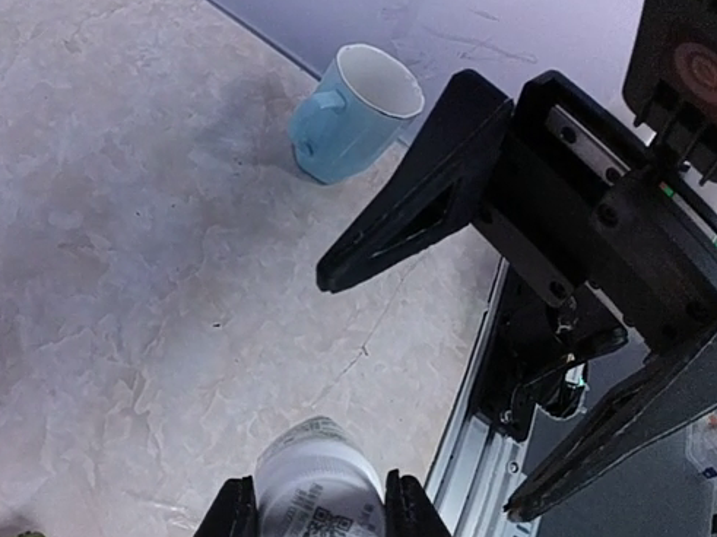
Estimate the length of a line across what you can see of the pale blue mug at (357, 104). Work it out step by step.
Real size ≈ 12.6 cm
Opposite edges: (300, 165), (398, 61)
Size in pixels = √((398 − 300)² + (165 − 61)²) = 143 px
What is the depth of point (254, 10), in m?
0.611
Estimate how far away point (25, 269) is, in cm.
31.0
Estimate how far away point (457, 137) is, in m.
0.144
